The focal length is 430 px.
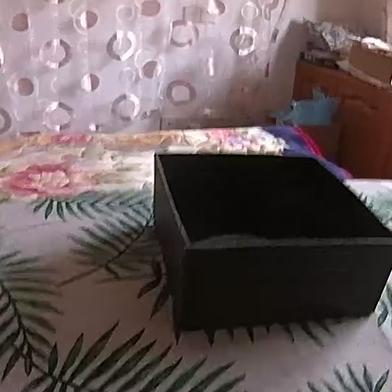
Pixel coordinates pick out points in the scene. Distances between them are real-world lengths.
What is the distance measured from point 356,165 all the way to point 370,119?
231 millimetres

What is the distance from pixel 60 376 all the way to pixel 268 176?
0.698 feet

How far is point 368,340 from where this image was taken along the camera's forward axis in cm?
22.5

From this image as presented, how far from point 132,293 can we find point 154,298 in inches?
0.55

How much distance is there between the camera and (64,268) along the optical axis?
0.270m

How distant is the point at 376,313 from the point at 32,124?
2.009m

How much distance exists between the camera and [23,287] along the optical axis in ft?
0.815

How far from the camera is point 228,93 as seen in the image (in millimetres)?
2210

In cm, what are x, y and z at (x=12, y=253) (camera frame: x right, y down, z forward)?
(-13.1, 3.7, 28.2)

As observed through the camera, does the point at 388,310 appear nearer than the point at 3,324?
No

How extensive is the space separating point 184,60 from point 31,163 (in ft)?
3.767

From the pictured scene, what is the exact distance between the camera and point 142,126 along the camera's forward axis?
2.186 meters

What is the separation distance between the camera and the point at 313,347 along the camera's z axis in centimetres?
21.8

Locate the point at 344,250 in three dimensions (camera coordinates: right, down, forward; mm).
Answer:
(79, 26, 215)

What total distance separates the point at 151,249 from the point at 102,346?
98 mm

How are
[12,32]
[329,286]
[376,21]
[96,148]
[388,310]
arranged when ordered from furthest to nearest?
1. [376,21]
2. [12,32]
3. [96,148]
4. [388,310]
5. [329,286]

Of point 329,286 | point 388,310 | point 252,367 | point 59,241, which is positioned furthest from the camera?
point 59,241

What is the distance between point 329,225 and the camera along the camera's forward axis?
0.301m

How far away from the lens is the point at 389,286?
0.909 feet

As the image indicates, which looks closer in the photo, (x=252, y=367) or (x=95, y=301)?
(x=252, y=367)

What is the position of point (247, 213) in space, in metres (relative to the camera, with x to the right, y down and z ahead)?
(0.040, 0.013, 0.331)

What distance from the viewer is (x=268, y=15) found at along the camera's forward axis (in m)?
2.098

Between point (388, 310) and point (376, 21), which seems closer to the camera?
point (388, 310)
